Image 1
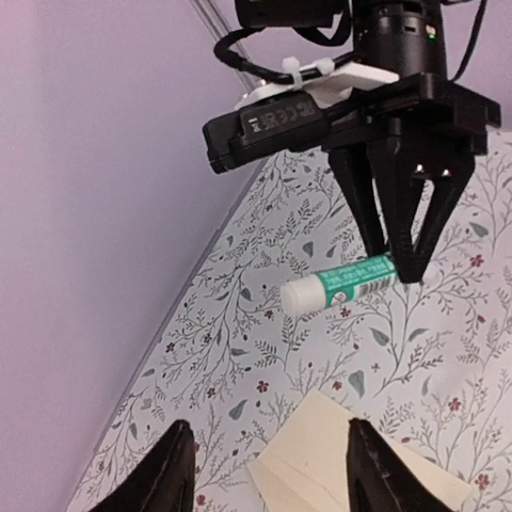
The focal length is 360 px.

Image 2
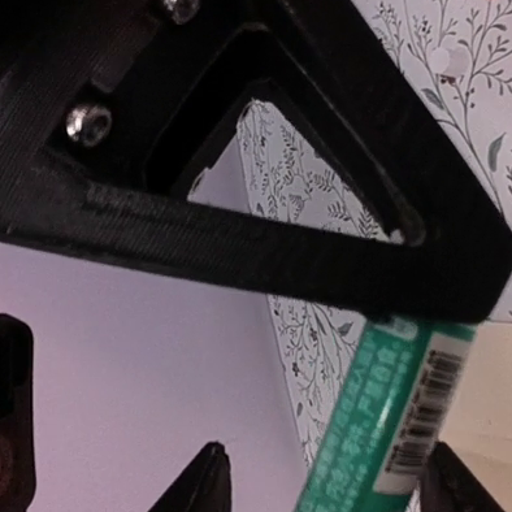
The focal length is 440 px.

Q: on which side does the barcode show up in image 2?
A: Right.
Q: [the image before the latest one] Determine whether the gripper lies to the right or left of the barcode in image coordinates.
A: Left.
